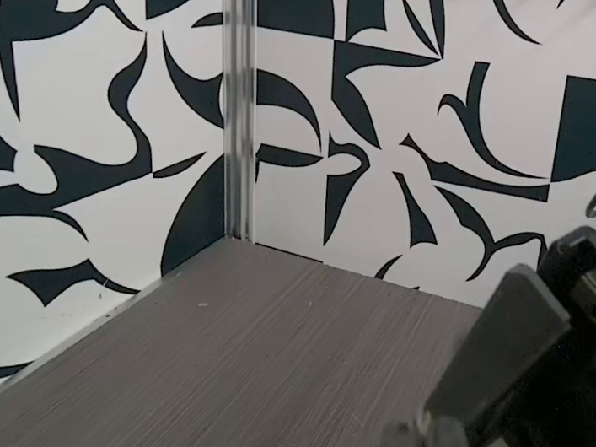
What's the depth of the point at 162,67 in this frame (cm)? Tell me briefly.
Answer: Around 75.7cm.
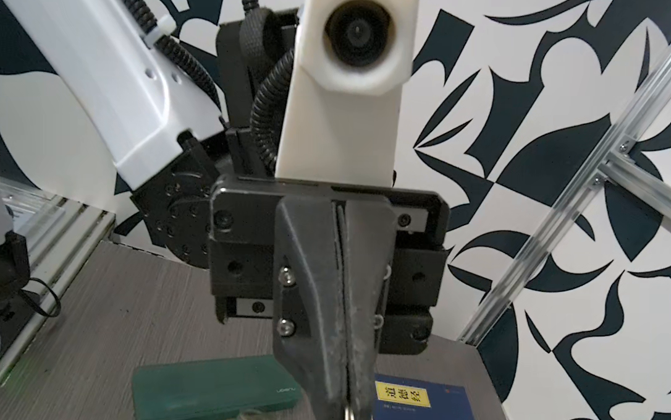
What's the depth of the point at 334,199 in this frame (cm)? Tell me briefly.
Answer: Around 15.6cm.
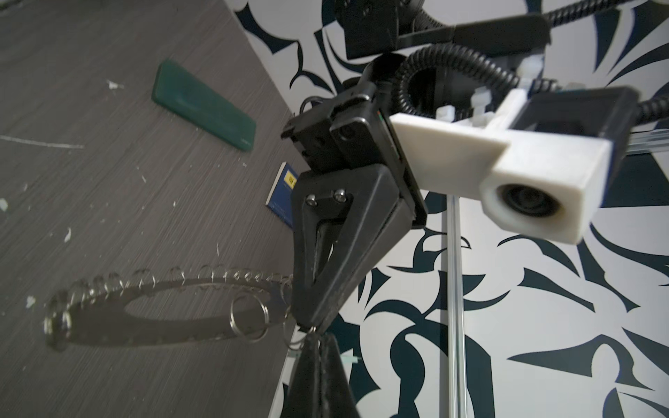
What's the depth of the point at 266,24 in this frame (cm)? Tell me briefly.
Answer: Around 59.6cm.
